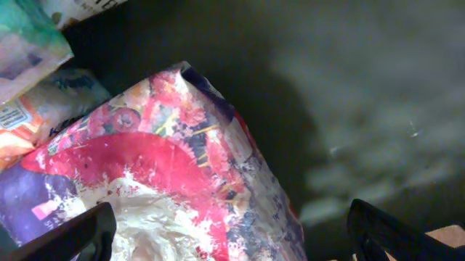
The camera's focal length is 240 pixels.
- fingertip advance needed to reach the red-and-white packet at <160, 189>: 0.7 cm
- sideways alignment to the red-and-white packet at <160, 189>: left by 2.9 cm
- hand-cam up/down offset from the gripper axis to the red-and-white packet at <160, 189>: up by 0.7 cm
